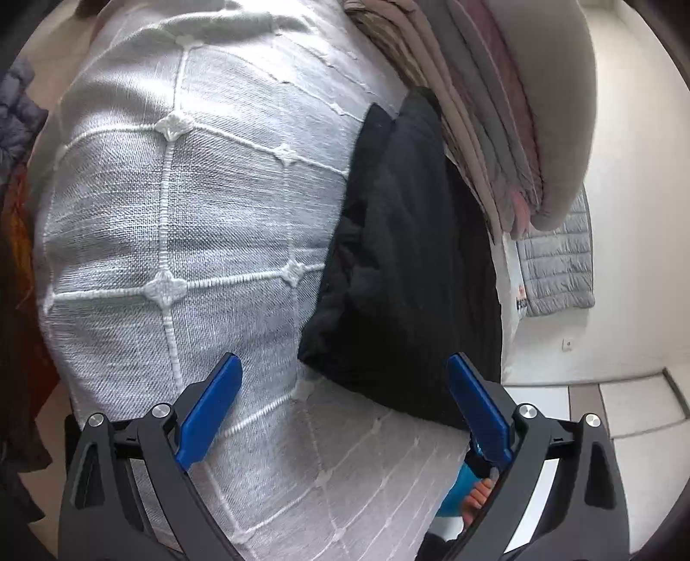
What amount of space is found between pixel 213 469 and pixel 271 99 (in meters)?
0.21

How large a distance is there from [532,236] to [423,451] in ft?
6.01

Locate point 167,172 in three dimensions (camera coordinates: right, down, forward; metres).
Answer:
(-0.071, -0.044, 0.084)

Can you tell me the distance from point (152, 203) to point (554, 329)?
2321 millimetres

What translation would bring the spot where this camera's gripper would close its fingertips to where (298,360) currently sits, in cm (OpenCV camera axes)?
(-2.4, 0.9, 1.1)

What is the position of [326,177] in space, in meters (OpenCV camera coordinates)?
(-0.011, -0.073, 0.176)

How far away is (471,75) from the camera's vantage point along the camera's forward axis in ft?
1.18

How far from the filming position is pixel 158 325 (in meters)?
0.08

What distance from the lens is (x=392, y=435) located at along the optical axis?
209 millimetres

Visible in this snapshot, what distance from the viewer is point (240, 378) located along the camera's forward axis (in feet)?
0.36

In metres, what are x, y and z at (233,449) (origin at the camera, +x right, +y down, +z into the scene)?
(-0.053, 0.082, 0.102)

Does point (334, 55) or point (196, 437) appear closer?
point (196, 437)

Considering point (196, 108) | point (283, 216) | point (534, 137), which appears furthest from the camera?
point (534, 137)

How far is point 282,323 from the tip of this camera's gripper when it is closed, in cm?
3.5

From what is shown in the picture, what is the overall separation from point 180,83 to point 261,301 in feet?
0.39

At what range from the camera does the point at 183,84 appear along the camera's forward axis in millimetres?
81

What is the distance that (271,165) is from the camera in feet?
0.45

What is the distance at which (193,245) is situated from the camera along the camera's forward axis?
0.314 feet

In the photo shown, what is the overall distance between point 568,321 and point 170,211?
2.32 metres

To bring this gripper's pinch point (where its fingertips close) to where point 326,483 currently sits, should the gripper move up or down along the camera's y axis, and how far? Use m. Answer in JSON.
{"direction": "down", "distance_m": 0.104}

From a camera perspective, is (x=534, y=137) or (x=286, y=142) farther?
(x=534, y=137)

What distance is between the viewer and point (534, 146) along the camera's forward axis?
1.603 ft

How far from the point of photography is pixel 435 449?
0.954 feet

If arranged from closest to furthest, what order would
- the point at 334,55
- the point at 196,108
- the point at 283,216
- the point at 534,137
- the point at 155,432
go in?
the point at 155,432 < the point at 196,108 < the point at 283,216 < the point at 334,55 < the point at 534,137

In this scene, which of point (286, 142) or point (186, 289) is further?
point (286, 142)

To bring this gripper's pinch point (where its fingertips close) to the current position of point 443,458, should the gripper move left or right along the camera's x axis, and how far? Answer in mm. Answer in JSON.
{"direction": "right", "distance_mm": 152}

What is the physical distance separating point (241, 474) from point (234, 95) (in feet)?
0.66
